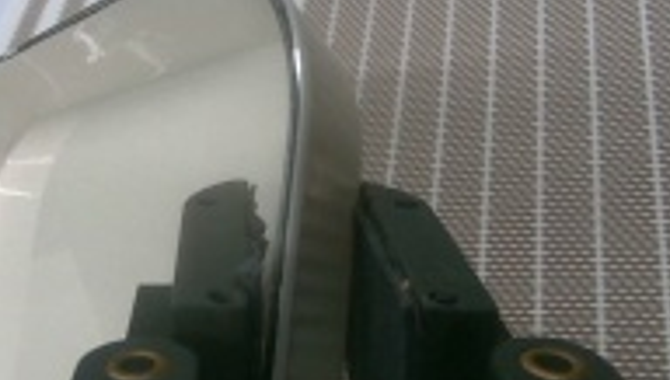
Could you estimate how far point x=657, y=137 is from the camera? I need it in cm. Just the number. 19.5
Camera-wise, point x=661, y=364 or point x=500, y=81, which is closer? point x=661, y=364
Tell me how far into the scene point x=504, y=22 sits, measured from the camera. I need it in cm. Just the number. 22.9
